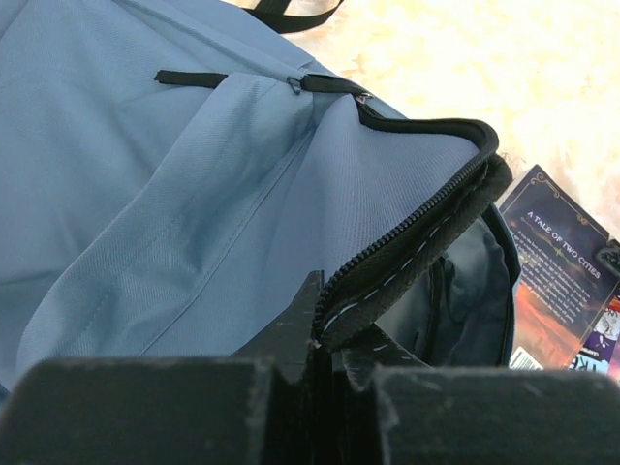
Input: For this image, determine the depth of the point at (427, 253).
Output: 11.3 centimeters
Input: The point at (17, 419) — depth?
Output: 3.2 centimeters
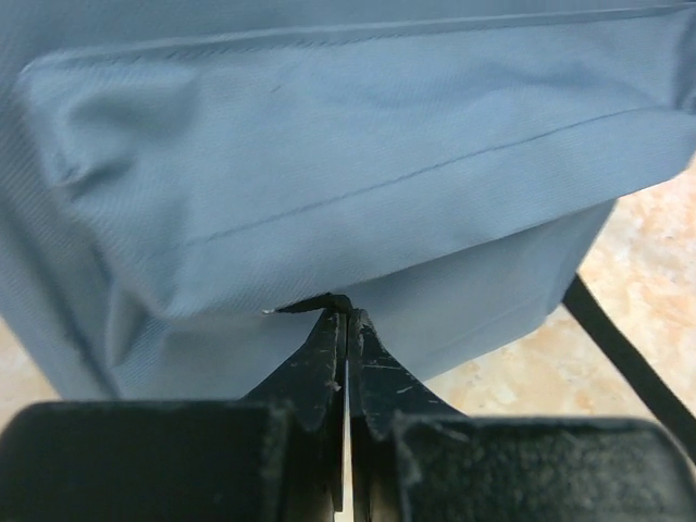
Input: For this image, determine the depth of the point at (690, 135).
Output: 15.1 centimeters
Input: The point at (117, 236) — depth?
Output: 9.4 centimeters
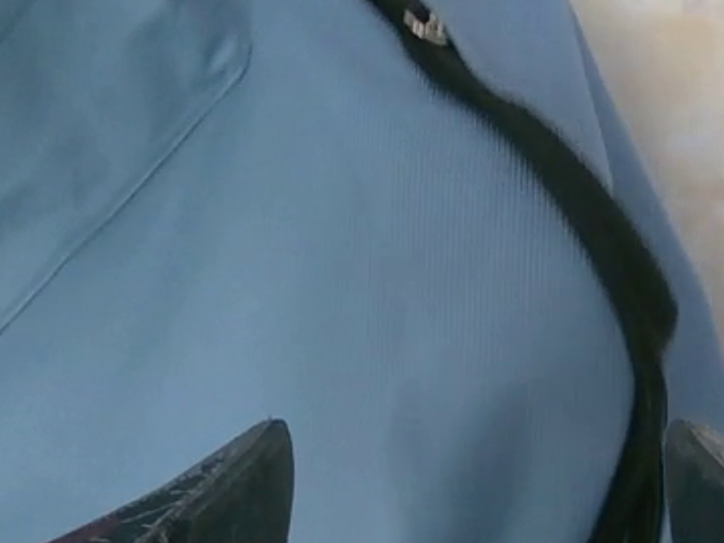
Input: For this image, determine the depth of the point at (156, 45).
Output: 21.1 centimeters
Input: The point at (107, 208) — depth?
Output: 22.0 centimeters
